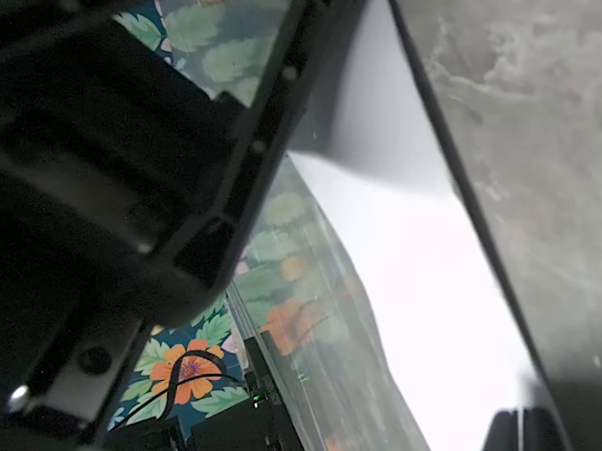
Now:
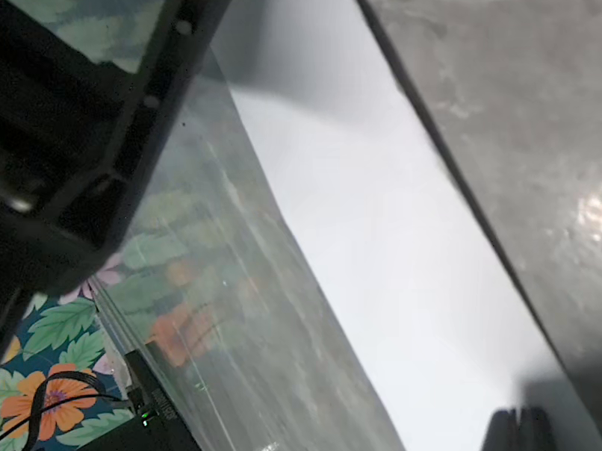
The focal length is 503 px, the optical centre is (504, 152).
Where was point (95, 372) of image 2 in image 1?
[222, 351]
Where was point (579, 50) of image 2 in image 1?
[592, 159]
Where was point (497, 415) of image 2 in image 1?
on the gripper
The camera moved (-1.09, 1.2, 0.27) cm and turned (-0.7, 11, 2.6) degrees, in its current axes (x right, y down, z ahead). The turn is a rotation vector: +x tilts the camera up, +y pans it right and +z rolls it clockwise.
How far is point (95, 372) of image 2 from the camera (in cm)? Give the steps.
Match in image 1: (222, 351)
Lens distortion: small, but non-square pixels can throw off triangulation
Depth ≈ 63.4 cm
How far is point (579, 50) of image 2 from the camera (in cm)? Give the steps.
Match in image 1: (592, 159)
Lens distortion: small, but non-square pixels can throw off triangulation
Depth ≈ 6.5 cm
